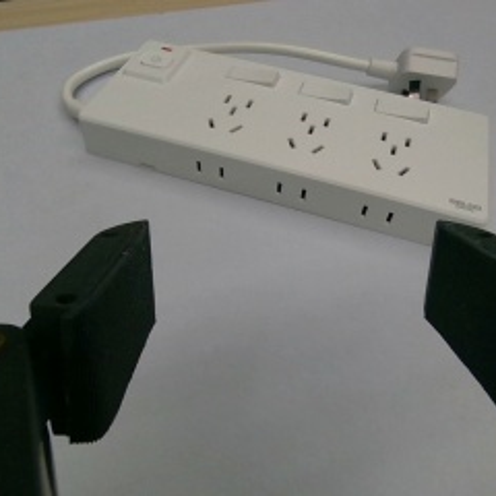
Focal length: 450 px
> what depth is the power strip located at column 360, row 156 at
8.8 in
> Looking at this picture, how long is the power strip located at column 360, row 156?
8.2 in
